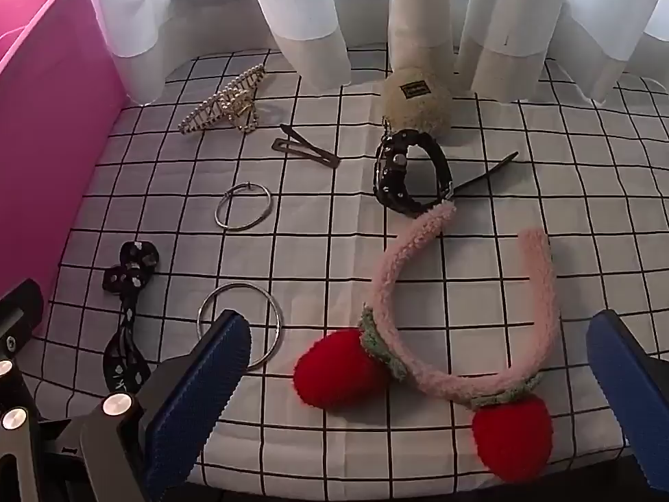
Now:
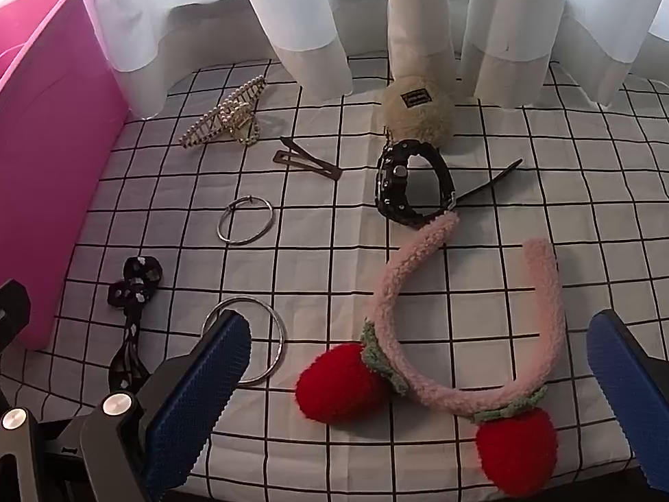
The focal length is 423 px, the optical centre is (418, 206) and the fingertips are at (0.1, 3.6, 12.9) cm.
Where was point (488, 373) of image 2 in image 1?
[483, 360]
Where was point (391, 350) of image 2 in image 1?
[390, 336]
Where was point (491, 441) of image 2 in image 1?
[487, 427]
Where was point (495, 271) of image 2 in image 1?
[491, 261]
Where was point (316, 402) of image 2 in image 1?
[313, 388]
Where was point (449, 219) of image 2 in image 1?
[447, 208]
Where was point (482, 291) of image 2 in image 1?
[478, 280]
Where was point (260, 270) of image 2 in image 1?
[258, 256]
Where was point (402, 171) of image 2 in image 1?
[401, 159]
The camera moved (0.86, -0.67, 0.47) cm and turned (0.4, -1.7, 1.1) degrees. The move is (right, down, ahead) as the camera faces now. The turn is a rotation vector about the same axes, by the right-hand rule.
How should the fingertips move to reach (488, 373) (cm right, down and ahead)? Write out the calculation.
Same point in image 1: (483, 360)
Lens distortion: small
Without the rotation = (483, 360) rotated by (-0.4, 1.7, -1.1) degrees = (499, 363)
Parallax in x = 499 - 488 = 11 px
Pixels from centre = 499 - 418 = 81 px
Depth = (focal length · move right - pixels from centre · move ahead) / parallax = (423 · 0.86 - 81 · 0.47) / 11 = (363.78 - 38.07) / 11 = 325.71 / 11 = 29.6 cm
Right of the camera ≈ 5.2 cm
Down from the camera ≈ 12.5 cm
Offset = (right, down, depth) - fingertips = (5.2, 12.5, 29.6) - (0.1, 3.6, 12.9) = (5.1, 8.9, 16.7) cm
Would the fingertips close on that exact spot? no
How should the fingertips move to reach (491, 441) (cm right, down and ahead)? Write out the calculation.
Same point in image 1: (487, 427)
Lens distortion: too large to triangulate
Depth by eye ≈ 25.2 cm
Right of the camera ≈ 4.9 cm
Down from the camera ≈ 16.0 cm
Offset = (right, down, depth) - fingertips = (4.9, 16.0, 25.2) - (0.1, 3.6, 12.9) = (4.8, 12.4, 12.3) cm
Would the fingertips close on that exact spot? no
